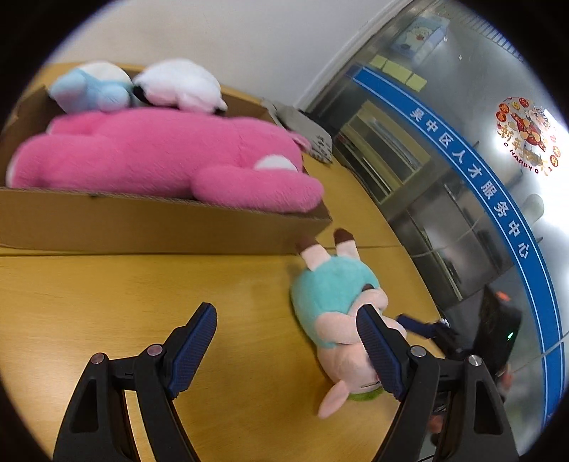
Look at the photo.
**Question:** Kindly provide the distance between the point @ <334, 302> and point <282, 113>. Report lengths in inches.
**Answer:** Approximately 26.0in

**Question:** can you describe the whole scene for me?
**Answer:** it's a wrist camera view of a yellowish wooden table, with black gripper fingers at the bottom and a teal and pink plush toy by the right one. behind it is a brown box holding a big pink plush and some smaller blue and white ones. on the right there's a glass wall or window with a blue strip of white chinese writing and a round red decoration, and part of another black gripper is in front of it.

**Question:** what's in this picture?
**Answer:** a black gripper is over a wooden table next to a pink and teal plush toy, with a cardboard box of stuffed toys behind it.

**Question:** Please tell me whether the big pink plush @ <160, 149> or point <327, 290> is farther from the camera.
**Answer:** Point <327, 290>

**Question:** distance from camera to point <97, 246> in inches?
**Answer:** Approximately 7.1in

**Question:** Would you say the point @ <334, 302> sits under 5in away from the camera?
**Answer:** No

